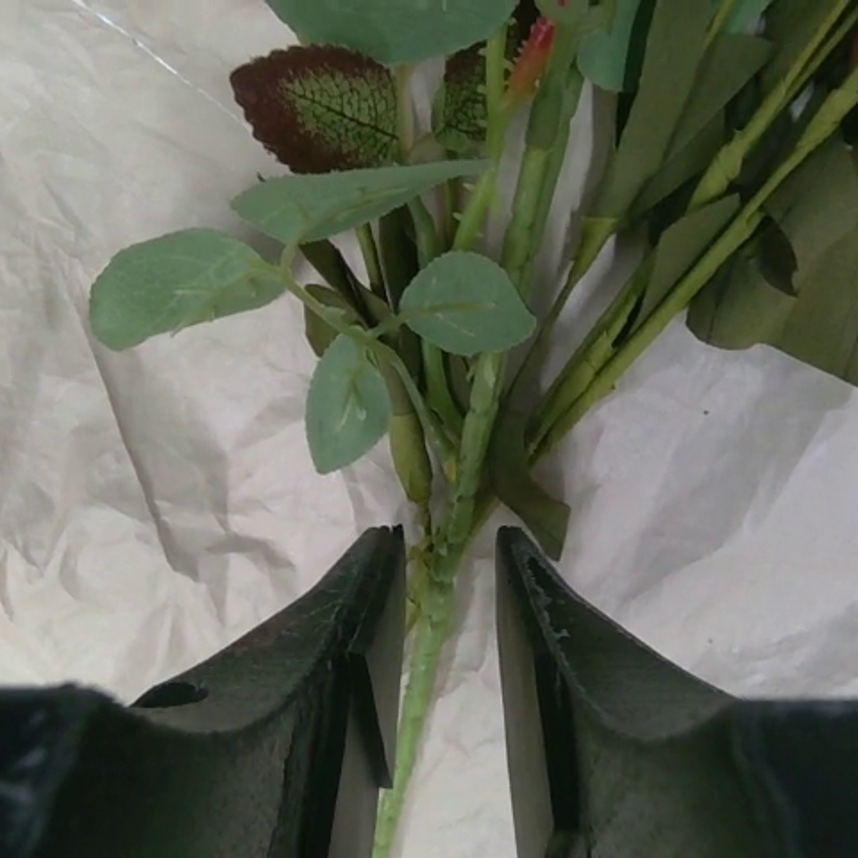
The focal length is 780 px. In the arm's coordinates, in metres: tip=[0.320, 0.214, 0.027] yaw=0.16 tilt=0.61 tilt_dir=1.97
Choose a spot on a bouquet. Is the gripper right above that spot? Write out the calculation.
Bouquet: pixel (778, 99)
Going straight down, the gripper lands at: (444, 540)
Error right in the picture ≈ 0.051 m
Error up in the picture ≈ 0.078 m
Picture right, in the arm's axes = (cos(yaw), sin(yaw)) = (cos(0.16), sin(0.16)) = (0.987, 0.159)
Picture up, in the arm's axes = (-sin(yaw), cos(yaw)) = (-0.159, 0.987)
Move = error right × picture right + error up × picture up = 0.051 × (0.987, 0.159) + 0.078 × (-0.159, 0.987) = (0.038, 0.085) m
New position = tip + move = (0.320, 0.214) + (0.038, 0.085) = (0.358, 0.299) m
Distance to move = √(0.038² + 0.085²) = 0.093 m
Lined up (within 0.02 m)? 0.093 ≥ 0.02, so no
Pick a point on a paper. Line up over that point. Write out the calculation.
Paper: pixel (25, 508)
Going straight down, the gripper lands at: (444, 540)
Error right in the picture ≈ -0.090 m
Error up in the picture ≈ 0.000 m
Picture right, in the arm's axes = (cos(yaw), sin(yaw)) = (cos(0.16), sin(0.16)) = (0.987, 0.159)
Picture up, in the arm's axes = (-sin(yaw), cos(yaw)) = (-0.159, 0.987)
Move = error right × picture right + error up × picture up = -0.090 × (0.987, 0.159) + 0.000 × (-0.159, 0.987) = (-0.089, -0.014) m
New position = tip + move = (0.320, 0.214) + (-0.089, -0.014) = (0.231, 0.200) m
Distance to move = √((-0.089)² + (-0.014)²) = 0.090 m
Lined up to begin with (within 0.02 m)? 0.090 ≥ 0.02, so no
